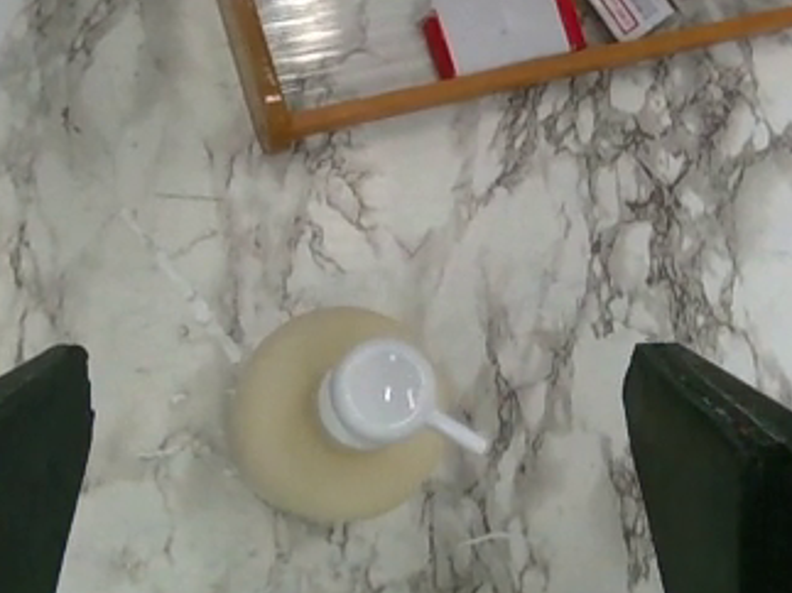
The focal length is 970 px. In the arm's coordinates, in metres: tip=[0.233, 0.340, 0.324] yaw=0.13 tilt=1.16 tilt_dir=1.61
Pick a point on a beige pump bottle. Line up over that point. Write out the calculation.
Beige pump bottle: at (337, 422)
Spot straight below the gripper: (253, 444)
Error right in the image ≈ 0.018 m
Error up in the image ≈ 0.003 m
Image right, in the arm's axes = (cos(yaw), sin(yaw)) = (cos(0.13), sin(0.13)) = (0.992, 0.130)
Image up, in the arm's axes = (-sin(yaw), cos(yaw)) = (-0.130, 0.992)
Move = error right · image right + error up · image up = 0.018 · (0.992, 0.130) + 0.003 · (-0.130, 0.992) = (0.017, 0.005) m
New position = tip + move = (0.233, 0.340) + (0.017, 0.005) = (0.250, 0.345) m
Distance to move = √(0.017² + 0.005²) = 0.018 m
Lined up already (within 0.02 m)? 0.018 < 0.02, so yes
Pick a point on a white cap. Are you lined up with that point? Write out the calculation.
White cap: at (381, 390)
Spot straight below the gripper: (253, 444)
Error right in the image ≈ 0.029 m
Error up in the image ≈ 0.010 m
Image right, in the arm's axes = (cos(yaw), sin(yaw)) = (cos(0.13), sin(0.13)) = (0.992, 0.130)
Image up, in the arm's axes = (-sin(yaw), cos(yaw)) = (-0.130, 0.992)
Move = error right · image right + error up · image up = 0.029 · (0.992, 0.130) + 0.010 · (-0.130, 0.992) = (0.027, 0.014) m
New position = tip + move = (0.233, 0.340) + (0.027, 0.014) = (0.260, 0.354) m
Distance to move = √(0.027² + 0.014²) = 0.030 m
Lined up (within 0.02 m)? 0.030 ≥ 0.02, so no
